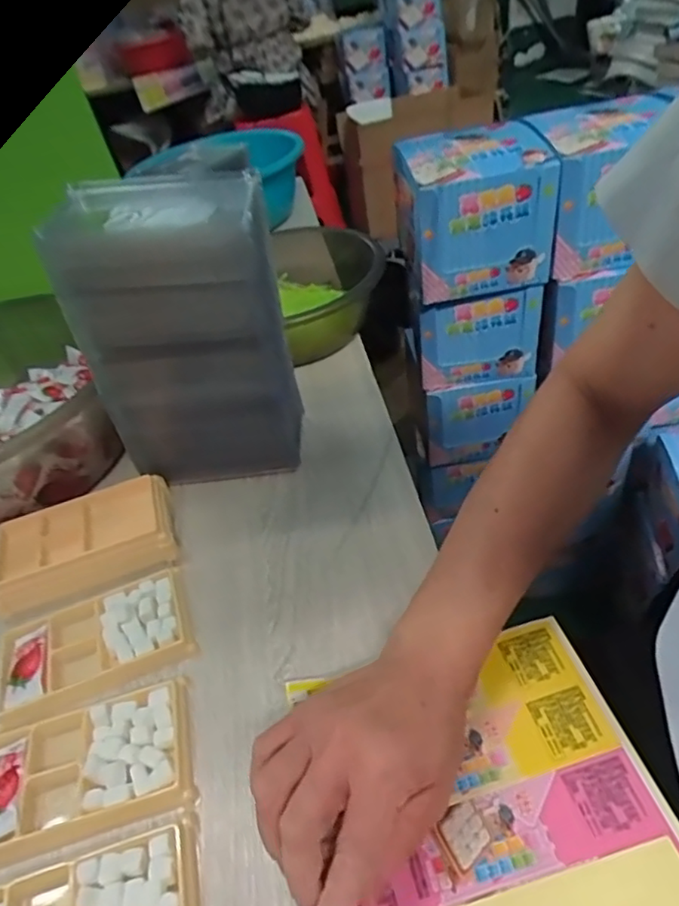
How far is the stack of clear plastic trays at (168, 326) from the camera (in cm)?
47.7
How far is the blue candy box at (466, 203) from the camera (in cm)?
68.5
